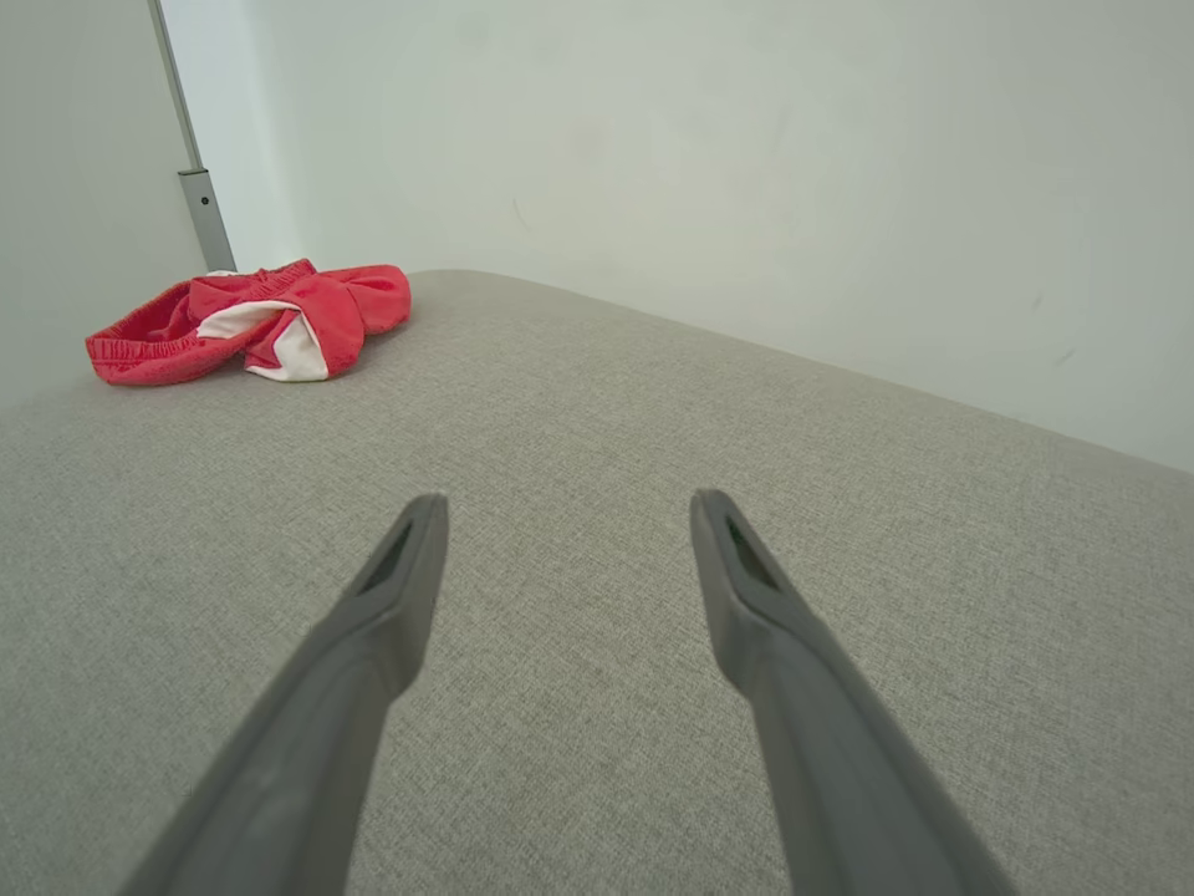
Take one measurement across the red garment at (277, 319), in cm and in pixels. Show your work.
True size ~ 21.8 cm
Opposite edges: (113, 325), (407, 316)
Size in pixels = sqrt((407 - 113)**2 + (325 - 316)**2) = 294 px
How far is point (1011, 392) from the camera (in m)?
0.503
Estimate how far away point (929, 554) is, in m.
0.238
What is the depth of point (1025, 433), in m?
0.330
